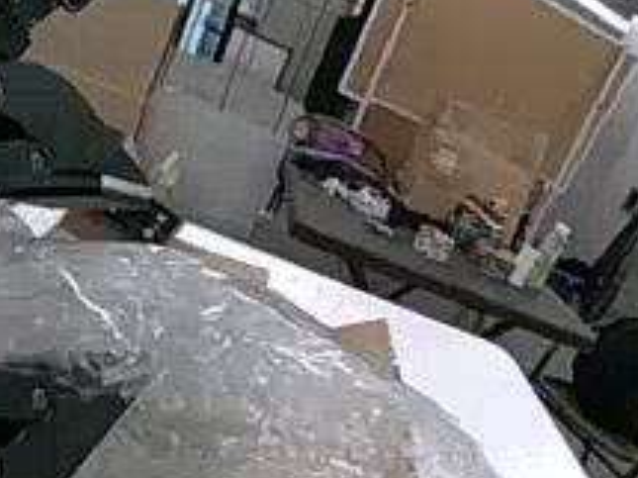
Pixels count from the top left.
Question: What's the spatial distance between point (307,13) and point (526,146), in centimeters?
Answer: 363.6

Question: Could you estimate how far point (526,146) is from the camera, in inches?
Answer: 74.9

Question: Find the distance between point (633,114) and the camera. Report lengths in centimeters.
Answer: 453.1

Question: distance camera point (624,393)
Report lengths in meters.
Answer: 1.833

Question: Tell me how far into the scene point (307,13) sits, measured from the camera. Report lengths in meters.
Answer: 5.156

